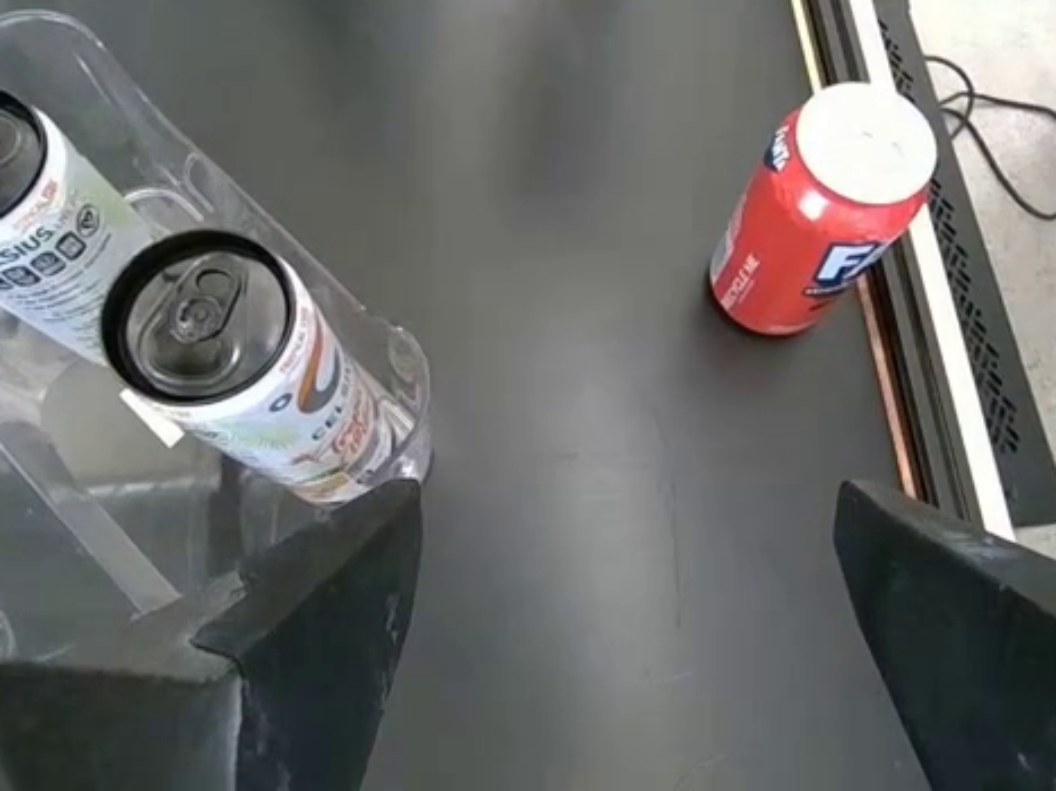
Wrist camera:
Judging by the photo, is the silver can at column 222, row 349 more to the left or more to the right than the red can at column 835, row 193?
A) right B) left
B
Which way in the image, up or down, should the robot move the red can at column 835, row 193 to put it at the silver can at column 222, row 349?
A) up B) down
B
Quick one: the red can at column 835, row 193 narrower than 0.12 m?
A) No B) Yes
B
